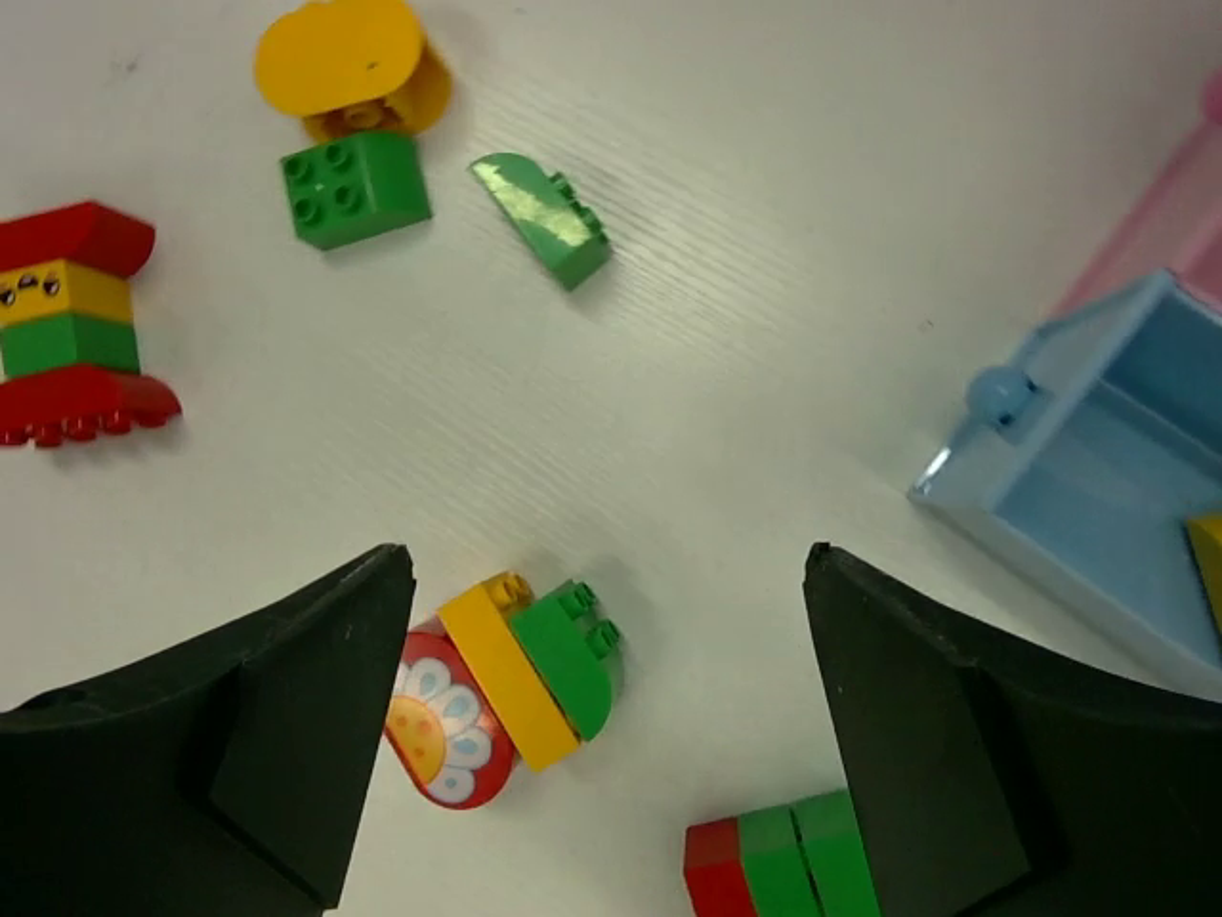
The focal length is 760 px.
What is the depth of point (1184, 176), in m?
0.226
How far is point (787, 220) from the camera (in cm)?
26.7
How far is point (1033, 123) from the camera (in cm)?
25.5
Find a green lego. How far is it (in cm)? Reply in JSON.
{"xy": [354, 190], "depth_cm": 26.7}
